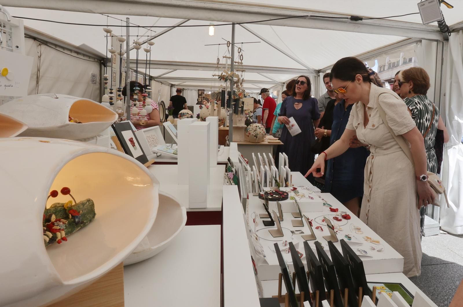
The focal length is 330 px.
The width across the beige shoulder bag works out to 0.27 meters.
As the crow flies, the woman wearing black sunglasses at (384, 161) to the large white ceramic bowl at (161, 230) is 1.37 meters.
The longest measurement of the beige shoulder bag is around 0.73 meters.
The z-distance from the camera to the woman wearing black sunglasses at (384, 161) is 1.84 meters.
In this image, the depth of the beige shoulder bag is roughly 1.78 meters.
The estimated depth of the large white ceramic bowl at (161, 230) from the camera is 0.99 meters.
